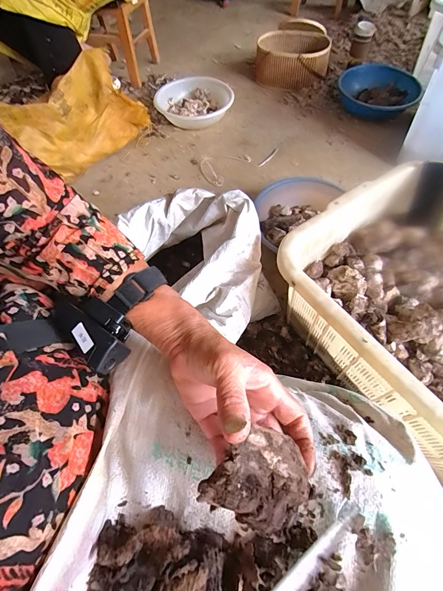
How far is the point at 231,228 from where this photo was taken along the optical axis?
597 millimetres

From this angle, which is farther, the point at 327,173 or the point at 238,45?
the point at 238,45

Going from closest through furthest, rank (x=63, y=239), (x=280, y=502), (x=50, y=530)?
(x=280, y=502), (x=50, y=530), (x=63, y=239)

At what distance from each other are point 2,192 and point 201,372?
0.198m

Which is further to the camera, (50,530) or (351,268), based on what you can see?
(351,268)

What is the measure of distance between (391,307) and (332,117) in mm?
964

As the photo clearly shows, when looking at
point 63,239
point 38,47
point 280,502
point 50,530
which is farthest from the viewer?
point 38,47

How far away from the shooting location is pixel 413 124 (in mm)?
968

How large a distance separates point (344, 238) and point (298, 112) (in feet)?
2.855

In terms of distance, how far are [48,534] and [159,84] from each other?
1.661 m

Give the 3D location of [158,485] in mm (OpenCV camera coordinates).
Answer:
(-56, 168, 280)

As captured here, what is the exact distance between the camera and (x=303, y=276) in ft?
1.618

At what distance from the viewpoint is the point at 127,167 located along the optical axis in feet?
3.636

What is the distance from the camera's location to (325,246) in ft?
2.079

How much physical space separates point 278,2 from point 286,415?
2478mm

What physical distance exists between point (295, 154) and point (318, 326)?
790 millimetres

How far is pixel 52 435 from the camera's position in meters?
0.229

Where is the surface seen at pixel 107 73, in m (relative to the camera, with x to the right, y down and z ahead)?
(-0.375, -0.731, 0.978)

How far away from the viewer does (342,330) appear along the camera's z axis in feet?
1.504

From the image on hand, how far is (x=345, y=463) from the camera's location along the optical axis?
242mm

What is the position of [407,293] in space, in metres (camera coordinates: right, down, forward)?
(0.380, -0.006, 0.616)

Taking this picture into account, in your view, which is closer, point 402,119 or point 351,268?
point 351,268

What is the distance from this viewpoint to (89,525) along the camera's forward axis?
25.0 centimetres
